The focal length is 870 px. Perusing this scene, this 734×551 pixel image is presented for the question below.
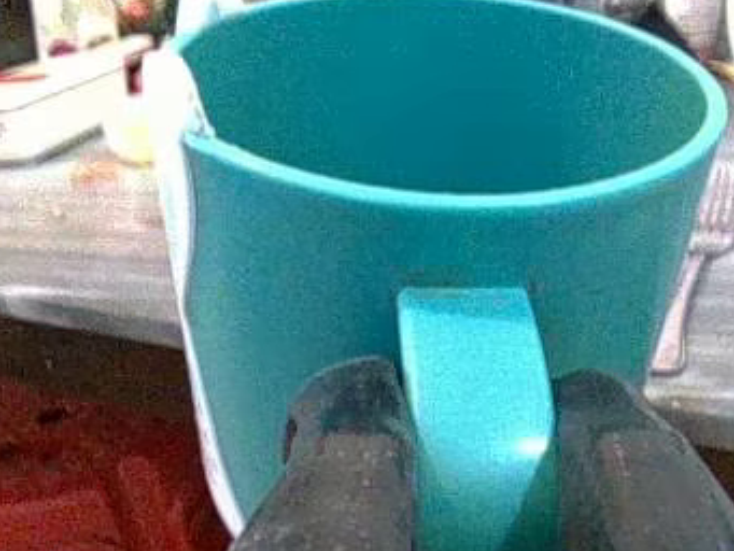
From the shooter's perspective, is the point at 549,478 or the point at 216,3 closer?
the point at 549,478

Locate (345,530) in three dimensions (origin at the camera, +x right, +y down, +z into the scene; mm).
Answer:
(-2, 19, 64)

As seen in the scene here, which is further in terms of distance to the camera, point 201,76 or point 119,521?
point 119,521

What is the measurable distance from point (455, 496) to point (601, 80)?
9.2cm

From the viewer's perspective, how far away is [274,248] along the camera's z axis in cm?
9.8

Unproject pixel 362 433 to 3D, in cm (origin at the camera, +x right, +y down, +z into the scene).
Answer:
(0.0, 1.4, 7.8)

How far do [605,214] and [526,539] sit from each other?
0.118 ft

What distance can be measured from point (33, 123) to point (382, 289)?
2.421 ft

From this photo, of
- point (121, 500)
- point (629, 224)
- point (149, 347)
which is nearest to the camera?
point (629, 224)

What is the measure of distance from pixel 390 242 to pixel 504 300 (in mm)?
14

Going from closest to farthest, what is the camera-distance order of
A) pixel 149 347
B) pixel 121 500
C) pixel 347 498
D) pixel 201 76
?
1. pixel 347 498
2. pixel 201 76
3. pixel 149 347
4. pixel 121 500

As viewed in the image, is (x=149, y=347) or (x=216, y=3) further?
(x=149, y=347)

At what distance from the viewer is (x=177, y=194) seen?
11.0 cm

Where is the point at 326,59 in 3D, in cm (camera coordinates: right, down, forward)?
(-0.7, -3.8, 15.9)

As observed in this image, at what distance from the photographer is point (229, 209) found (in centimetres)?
10.0

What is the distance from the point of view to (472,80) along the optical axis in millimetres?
163

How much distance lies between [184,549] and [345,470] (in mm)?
770

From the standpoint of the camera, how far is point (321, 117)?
0.162 metres

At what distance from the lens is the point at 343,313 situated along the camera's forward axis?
0.098m

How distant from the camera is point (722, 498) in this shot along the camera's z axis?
7.0 centimetres

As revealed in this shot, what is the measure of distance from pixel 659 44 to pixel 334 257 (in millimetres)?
72

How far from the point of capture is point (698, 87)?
0.123 m

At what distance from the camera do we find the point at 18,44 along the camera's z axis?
88.3cm
